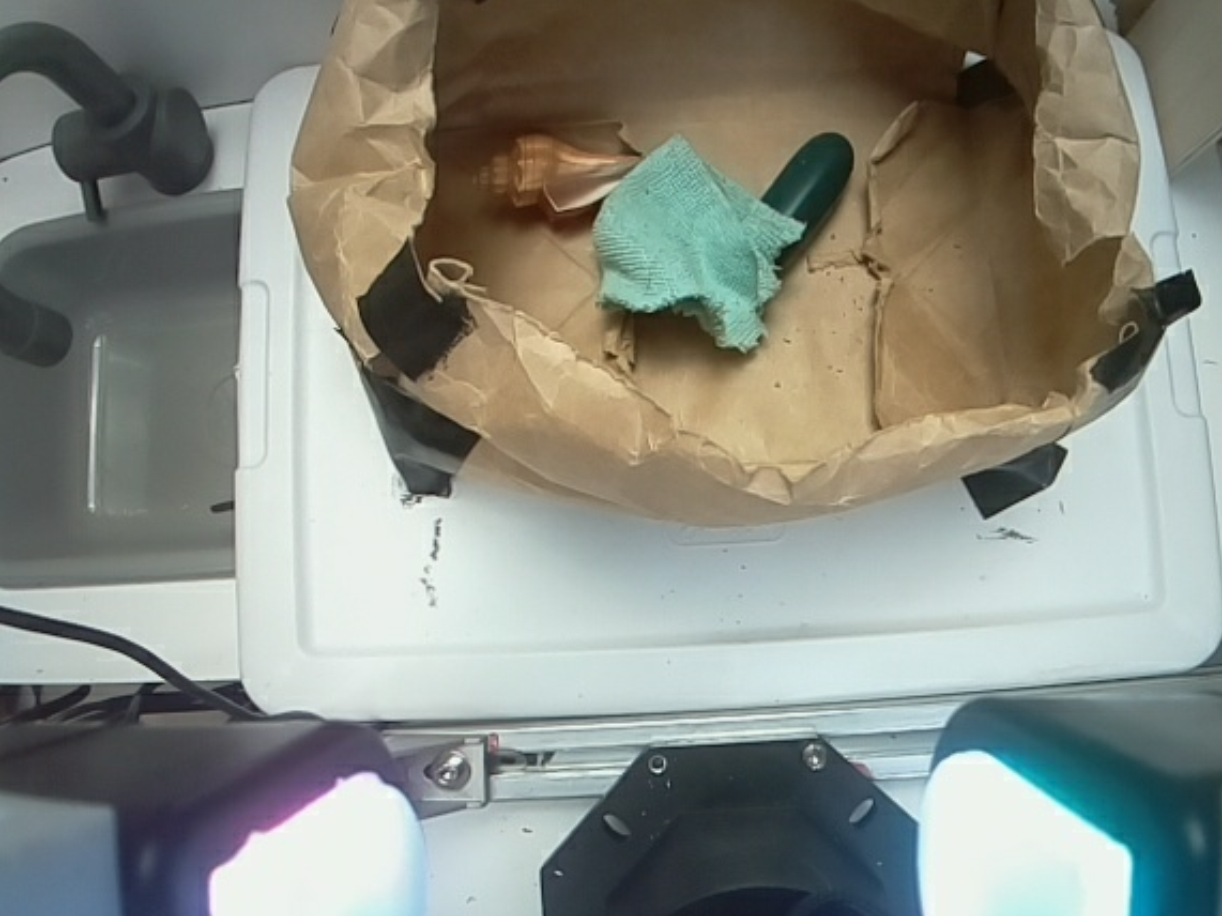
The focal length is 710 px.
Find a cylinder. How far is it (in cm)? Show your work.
Pixel: (812, 176)
Opposite edges: (777, 178), (828, 217)
Size in the image = √((828 − 777)² + (217 − 178)²) = 64 px
Physical size ≈ 2.6 cm
Depth = focal length × physical size / size in the image = 710 × 2.6 / 64 = 28.8 cm
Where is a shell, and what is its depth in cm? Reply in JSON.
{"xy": [544, 172], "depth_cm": 27.5}
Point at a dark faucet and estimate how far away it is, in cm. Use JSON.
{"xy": [125, 129], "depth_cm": 28.4}
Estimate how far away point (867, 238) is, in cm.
28.9
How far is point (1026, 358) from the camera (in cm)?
27.9
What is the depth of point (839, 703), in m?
0.28
